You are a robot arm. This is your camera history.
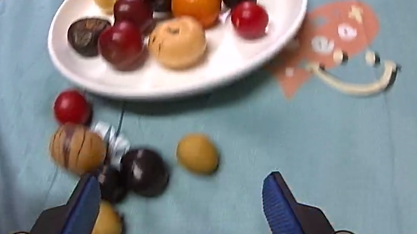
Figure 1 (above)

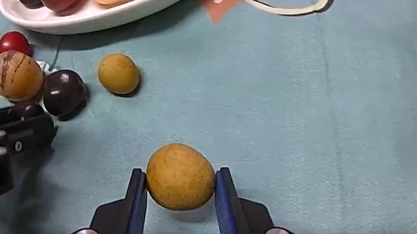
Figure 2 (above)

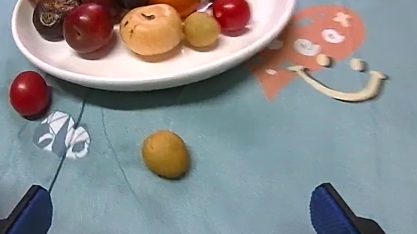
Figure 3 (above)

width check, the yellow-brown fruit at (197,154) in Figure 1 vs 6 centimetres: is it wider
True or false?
false
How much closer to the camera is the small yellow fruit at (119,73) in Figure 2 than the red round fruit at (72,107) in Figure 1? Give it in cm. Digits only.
4.7
